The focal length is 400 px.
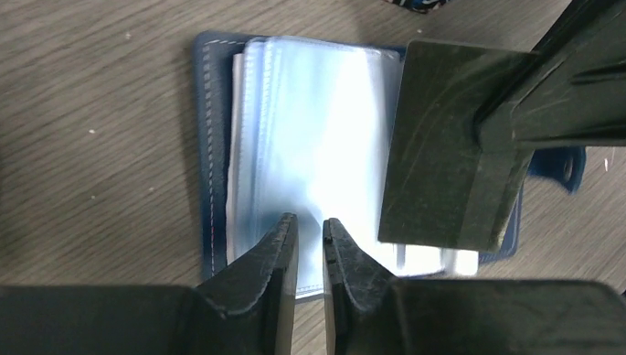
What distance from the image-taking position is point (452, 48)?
0.13 meters

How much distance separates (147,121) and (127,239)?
4.0 centimetres

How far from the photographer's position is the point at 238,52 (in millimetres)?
138

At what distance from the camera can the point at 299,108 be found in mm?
147

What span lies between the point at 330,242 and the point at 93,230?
0.08 metres

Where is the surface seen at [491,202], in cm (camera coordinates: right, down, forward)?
(7.1, 1.0, 15.7)

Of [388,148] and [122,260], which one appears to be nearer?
[122,260]

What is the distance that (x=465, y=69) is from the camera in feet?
0.45

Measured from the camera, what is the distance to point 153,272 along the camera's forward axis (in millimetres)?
138

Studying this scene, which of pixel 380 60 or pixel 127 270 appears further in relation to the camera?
pixel 380 60

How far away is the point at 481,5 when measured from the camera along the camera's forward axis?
18.8 centimetres

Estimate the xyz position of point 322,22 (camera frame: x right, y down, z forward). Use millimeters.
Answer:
(4, -61, 154)

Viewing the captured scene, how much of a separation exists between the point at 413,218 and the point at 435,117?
0.04 meters

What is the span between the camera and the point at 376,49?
0.519ft

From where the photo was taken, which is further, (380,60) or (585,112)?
(380,60)

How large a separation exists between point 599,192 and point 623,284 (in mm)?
77

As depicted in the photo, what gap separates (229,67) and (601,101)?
0.401ft

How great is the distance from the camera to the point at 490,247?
16.7cm

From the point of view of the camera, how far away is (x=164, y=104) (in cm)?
13.4

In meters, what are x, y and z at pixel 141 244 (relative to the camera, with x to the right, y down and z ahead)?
(-0.059, 0.023, 0.135)

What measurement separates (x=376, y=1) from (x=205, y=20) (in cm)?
7.2
